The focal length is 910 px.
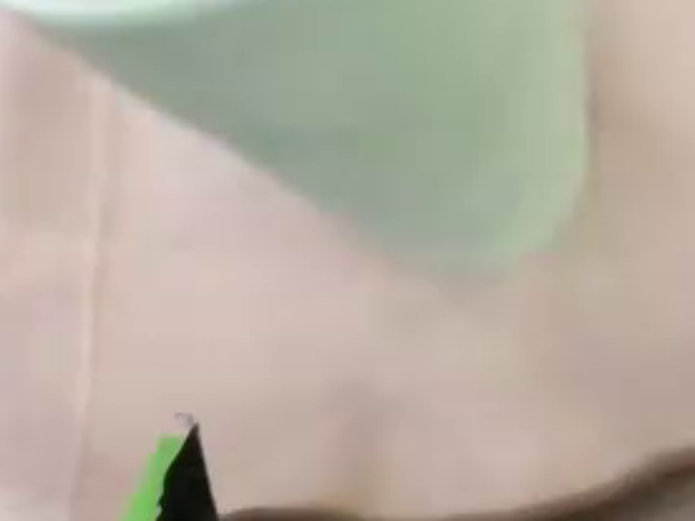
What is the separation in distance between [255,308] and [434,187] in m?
0.101

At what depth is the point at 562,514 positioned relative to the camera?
210 mm

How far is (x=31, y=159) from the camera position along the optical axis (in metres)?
0.289

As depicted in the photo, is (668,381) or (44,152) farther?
(44,152)

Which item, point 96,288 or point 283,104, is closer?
point 283,104

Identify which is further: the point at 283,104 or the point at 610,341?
the point at 610,341

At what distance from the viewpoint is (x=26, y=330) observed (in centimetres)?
27.7

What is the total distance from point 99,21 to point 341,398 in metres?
0.154

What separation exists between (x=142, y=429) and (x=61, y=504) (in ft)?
0.125

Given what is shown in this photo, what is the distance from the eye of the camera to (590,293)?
8.47 inches

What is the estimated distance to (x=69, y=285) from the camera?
0.272 metres

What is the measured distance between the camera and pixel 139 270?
0.866ft

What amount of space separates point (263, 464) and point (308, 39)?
0.517ft

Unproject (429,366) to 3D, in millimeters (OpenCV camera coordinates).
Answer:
(20, 27, 227)

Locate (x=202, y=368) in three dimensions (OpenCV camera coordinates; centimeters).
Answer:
(-4.0, 3.0, 24.8)

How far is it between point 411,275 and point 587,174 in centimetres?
5.2

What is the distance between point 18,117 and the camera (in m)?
0.298

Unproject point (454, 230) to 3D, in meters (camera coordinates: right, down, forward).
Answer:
(0.022, -0.006, 0.187)

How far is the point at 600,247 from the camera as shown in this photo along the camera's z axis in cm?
21.7

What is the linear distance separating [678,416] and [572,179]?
6.1 cm

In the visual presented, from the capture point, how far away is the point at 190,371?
0.250 m

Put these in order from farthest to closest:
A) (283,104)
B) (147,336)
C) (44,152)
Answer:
(44,152) → (147,336) → (283,104)

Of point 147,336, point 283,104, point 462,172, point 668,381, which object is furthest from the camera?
point 147,336
